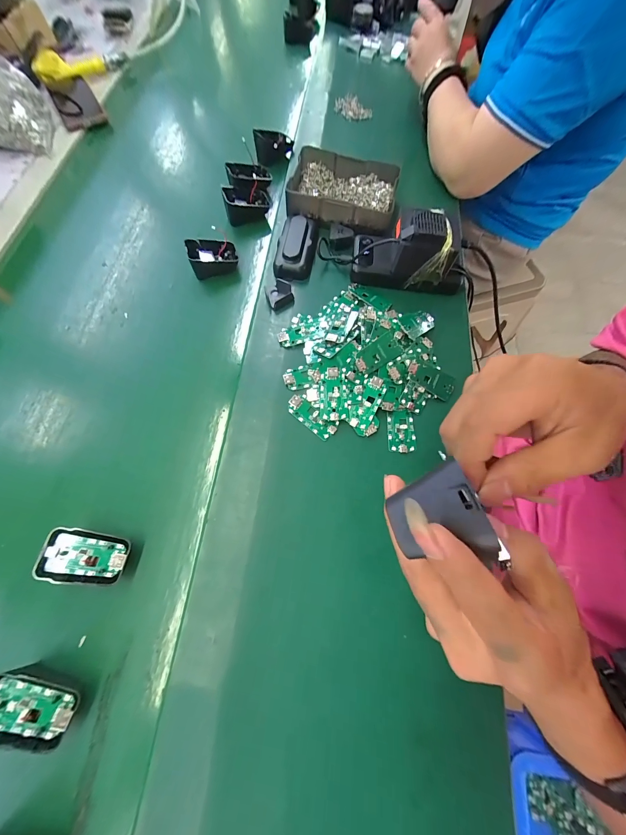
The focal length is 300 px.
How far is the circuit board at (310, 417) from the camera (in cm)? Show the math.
Edge pixels: (290, 398), (332, 436)
Real size ≈ 6.6 cm
Apparent size = sqrt((332 - 290)^2 + (436 - 398)^2) = 57 px
Depth = focal length * real size / apparent size = 300 * 6.6 / 57 = 34.7 cm
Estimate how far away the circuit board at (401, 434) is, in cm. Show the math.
Edge pixels: (400, 410), (402, 453)
Real size ≈ 5.0 cm
Apparent size = sqrt((402 - 400)^2 + (453 - 410)^2) = 43 px
Depth = focal length * real size / apparent size = 300 * 5.0 / 43 = 34.9 cm
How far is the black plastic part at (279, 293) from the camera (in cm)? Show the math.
Edge pixels: (276, 279), (289, 306)
Real size ≈ 4.1 cm
Apparent size = sqrt((289 - 276)^2 + (306 - 279)^2) = 30 px
Depth = focal length * real size / apparent size = 300 * 4.1 / 30 = 41.0 cm
